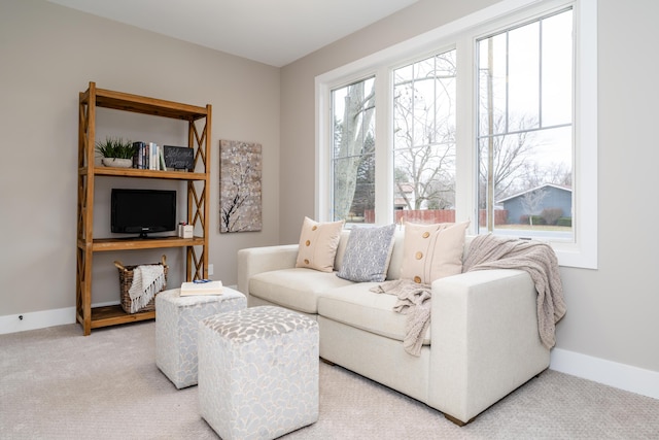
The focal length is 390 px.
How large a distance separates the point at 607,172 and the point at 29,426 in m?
3.23

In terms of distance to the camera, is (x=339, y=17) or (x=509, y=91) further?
(x=339, y=17)

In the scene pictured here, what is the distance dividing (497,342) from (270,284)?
1.64m

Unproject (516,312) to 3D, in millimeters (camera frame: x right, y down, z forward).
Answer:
(972, 482, 2035)

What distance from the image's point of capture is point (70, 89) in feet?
11.2

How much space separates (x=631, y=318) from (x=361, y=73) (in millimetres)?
2963

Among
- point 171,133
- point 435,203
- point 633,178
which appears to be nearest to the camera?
point 633,178

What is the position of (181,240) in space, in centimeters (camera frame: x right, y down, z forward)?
(-136, 19, 361)

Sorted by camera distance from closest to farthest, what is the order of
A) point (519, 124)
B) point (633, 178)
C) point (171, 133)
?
point (633, 178), point (519, 124), point (171, 133)

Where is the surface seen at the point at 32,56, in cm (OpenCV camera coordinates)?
(-246, -135, 324)

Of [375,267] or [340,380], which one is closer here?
[340,380]

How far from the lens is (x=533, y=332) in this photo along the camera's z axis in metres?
2.20

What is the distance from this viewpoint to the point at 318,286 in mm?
2654

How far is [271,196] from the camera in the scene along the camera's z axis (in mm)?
4777

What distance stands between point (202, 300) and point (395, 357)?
1135mm

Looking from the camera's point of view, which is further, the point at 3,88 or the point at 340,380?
the point at 3,88

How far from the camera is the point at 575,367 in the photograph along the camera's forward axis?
2365 mm

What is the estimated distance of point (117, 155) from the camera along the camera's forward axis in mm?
3326

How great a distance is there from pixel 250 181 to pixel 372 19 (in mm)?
2145

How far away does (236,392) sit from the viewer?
1.60m

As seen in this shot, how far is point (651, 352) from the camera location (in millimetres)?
2096

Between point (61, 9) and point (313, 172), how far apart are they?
2.67 metres

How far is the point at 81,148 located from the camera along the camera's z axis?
3.39 m
